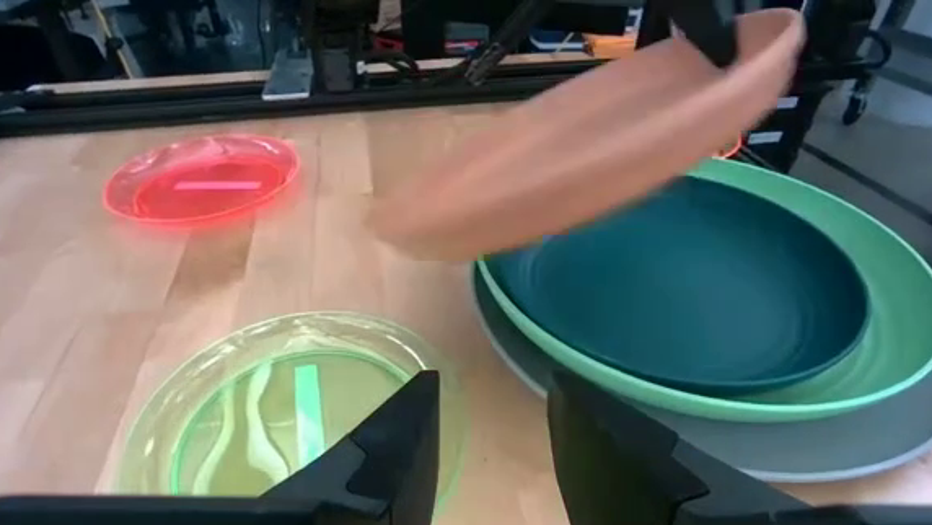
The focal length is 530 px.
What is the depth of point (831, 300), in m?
0.289
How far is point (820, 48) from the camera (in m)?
0.656
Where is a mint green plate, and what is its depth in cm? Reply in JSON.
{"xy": [895, 326], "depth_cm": 27.1}
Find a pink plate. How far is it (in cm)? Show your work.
Position in the image: (204, 173)
Endpoints: (104, 194), (299, 168)
Span in the image = sqrt((299 - 104)^2 + (194 - 168)^2) = 197 px
Physical span: about 16.7 cm
Distance from the camera = focal length * physical span / span in the image = 530 * 16.7 / 197 = 44.9 cm
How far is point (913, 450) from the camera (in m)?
0.236
